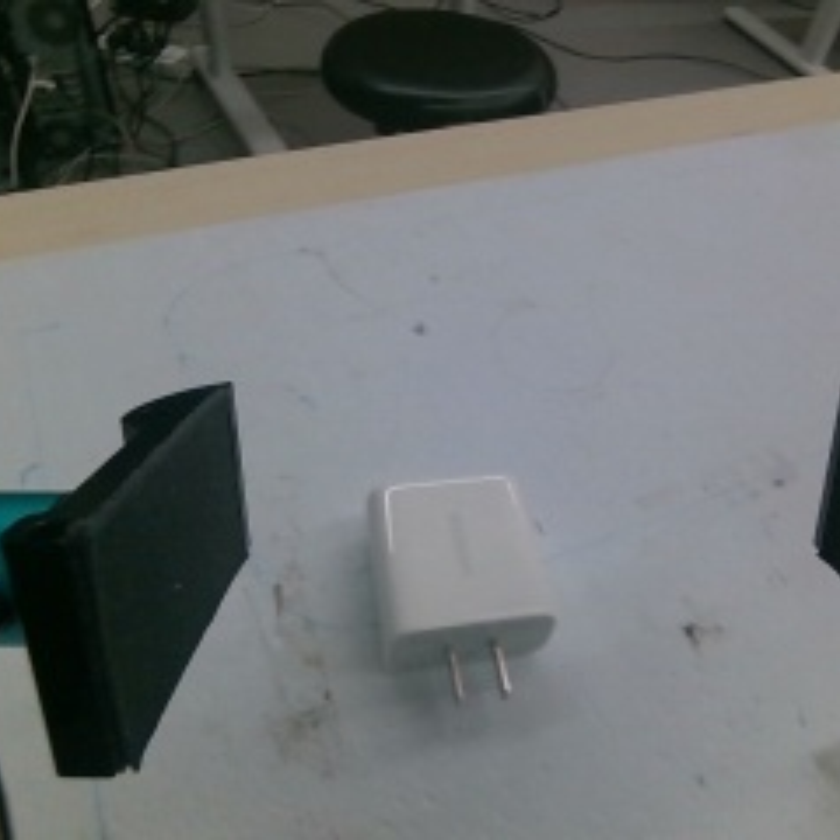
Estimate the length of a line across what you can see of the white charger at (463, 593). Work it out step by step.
Actual span ≈ 5.0 cm
Edges: (451, 482), (471, 656)
Span in the image = √((471 − 451)² + (656 − 482)²) = 175 px
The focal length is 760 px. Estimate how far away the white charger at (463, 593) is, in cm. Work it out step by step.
Distance = focal length × actual span / span in the image = 760 × 5.0 / 175 = 21.7 cm
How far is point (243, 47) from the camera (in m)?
1.89
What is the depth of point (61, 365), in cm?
27.8
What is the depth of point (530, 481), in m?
0.27
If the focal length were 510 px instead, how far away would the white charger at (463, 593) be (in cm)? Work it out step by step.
Distance = focal length × actual span / span in the image = 510 × 5.0 / 175 = 14.6 cm
